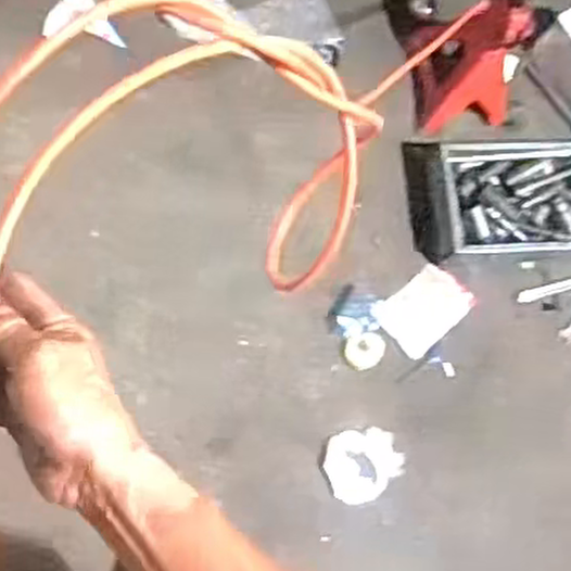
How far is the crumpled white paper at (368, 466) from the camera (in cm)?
143.8
